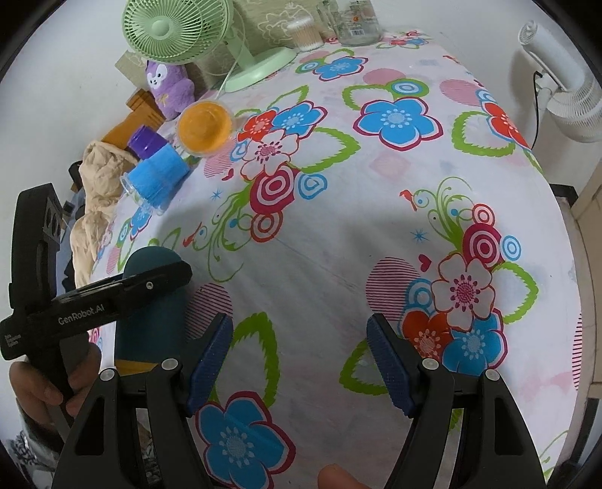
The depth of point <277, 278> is 16 centimeters.
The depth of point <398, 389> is 7 centimeters.
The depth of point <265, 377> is 13 centimeters.
